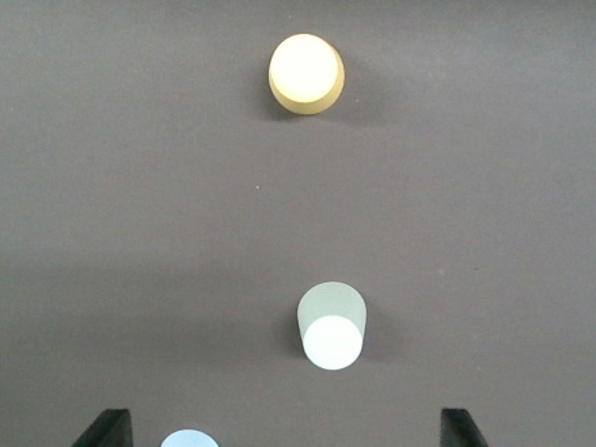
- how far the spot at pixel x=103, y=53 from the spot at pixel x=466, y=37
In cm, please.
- 36.5 cm
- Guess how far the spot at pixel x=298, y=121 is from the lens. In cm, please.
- 54.5 cm
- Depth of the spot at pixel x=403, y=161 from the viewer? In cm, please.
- 54.7 cm
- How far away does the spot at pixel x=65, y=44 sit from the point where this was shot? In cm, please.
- 54.2 cm
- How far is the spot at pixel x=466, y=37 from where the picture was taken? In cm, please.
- 52.2 cm
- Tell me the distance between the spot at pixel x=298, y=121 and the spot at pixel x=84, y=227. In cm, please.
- 25.8 cm
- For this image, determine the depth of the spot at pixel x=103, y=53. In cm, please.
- 54.1 cm
